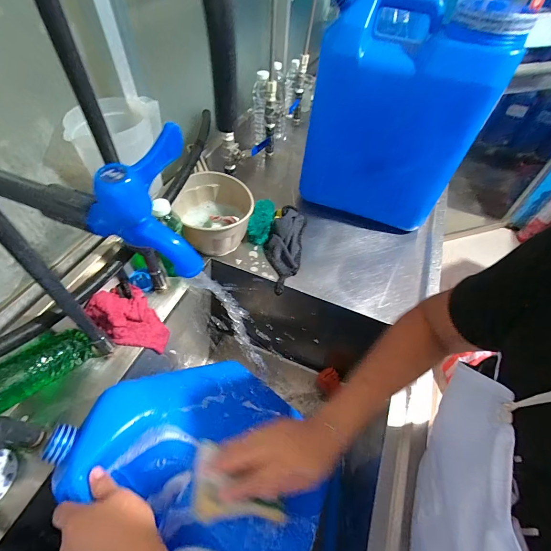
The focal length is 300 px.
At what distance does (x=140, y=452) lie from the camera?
366 mm

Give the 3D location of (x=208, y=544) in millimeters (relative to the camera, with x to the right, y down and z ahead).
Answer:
(-65, 264, 292)

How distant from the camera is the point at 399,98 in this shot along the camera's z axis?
55.2 centimetres

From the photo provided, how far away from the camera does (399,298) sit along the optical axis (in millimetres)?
620

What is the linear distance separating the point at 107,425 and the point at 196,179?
493 millimetres

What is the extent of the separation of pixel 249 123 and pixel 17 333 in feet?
2.458

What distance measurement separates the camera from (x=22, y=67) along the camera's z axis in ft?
1.443

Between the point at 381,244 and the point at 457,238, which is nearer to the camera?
the point at 381,244

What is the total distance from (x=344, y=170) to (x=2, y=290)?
0.706m

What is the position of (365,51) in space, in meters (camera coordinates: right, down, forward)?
(0.153, -0.384, 0.509)

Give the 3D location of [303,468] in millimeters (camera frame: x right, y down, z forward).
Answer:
(31, 215, 331)

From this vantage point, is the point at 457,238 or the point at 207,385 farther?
the point at 457,238

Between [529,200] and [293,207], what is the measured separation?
193.9 cm

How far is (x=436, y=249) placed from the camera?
70.0 cm

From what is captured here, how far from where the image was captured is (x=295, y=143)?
3.375 feet

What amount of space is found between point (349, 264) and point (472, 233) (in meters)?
1.783

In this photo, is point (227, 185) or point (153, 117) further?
point (227, 185)

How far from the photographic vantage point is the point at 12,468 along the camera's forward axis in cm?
40.5

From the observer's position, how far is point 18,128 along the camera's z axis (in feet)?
1.521

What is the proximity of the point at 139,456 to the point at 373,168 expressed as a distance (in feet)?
2.188

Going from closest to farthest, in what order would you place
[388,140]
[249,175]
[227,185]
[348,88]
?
[348,88], [388,140], [227,185], [249,175]

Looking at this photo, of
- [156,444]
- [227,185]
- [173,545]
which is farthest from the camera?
[227,185]

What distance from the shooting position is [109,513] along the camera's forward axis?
0.281m
